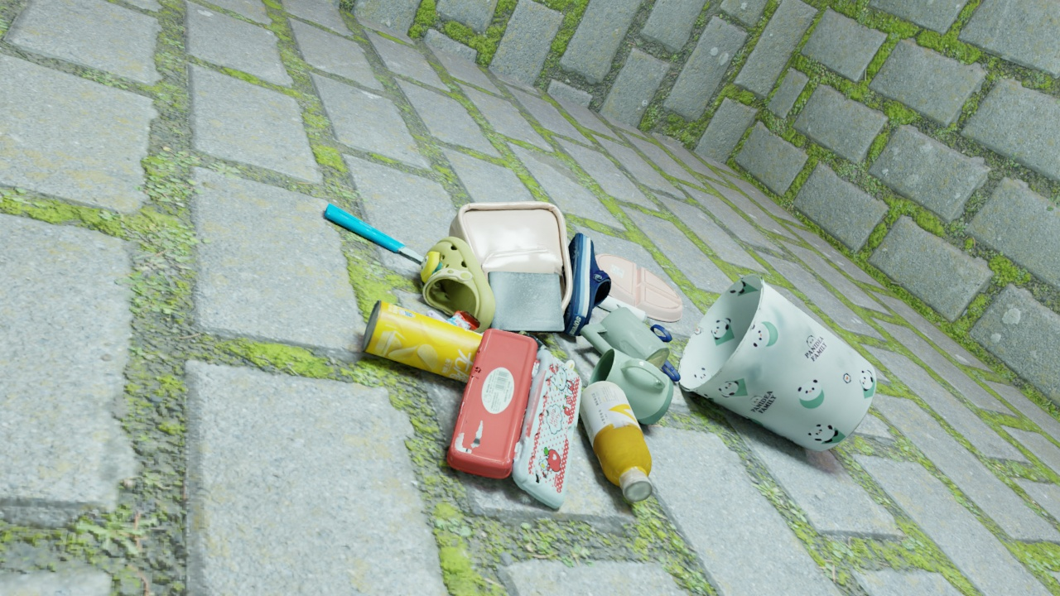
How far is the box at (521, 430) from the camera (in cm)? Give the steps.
Opposite edges: (532, 337), (492, 478)
Actual size: about 17.6 cm
Apparent size = sqrt((532 - 492)^2 + (478 - 337)^2) = 147 px
Focal length: about 760 px
Distance = focal length * actual size / apparent size = 760 * 17.6 / 147 = 91.0 cm
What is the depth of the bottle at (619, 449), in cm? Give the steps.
Opposite edges: (592, 382), (641, 500)
Actual size: about 16.7 cm
Apparent size = sqrt((641 - 592)^2 + (500 - 382)^2) = 128 px
Distance = focal length * actual size / apparent size = 760 * 16.7 / 128 = 99.2 cm
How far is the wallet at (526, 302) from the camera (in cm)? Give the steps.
Opposite edges: (495, 301), (561, 301)
Actual size: about 10.4 cm
Apparent size = 561 - 495 = 66 px
Distance = focal length * actual size / apparent size = 760 * 10.4 / 66 = 119.8 cm
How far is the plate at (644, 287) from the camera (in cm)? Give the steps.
Opposite edges: (595, 259), (682, 305)
Actual size: about 20.9 cm
Apparent size = sqrt((682 - 595)^2 + (305 - 259)^2) = 98 px
Distance = focal length * actual size / apparent size = 760 * 20.9 / 98 = 162.1 cm
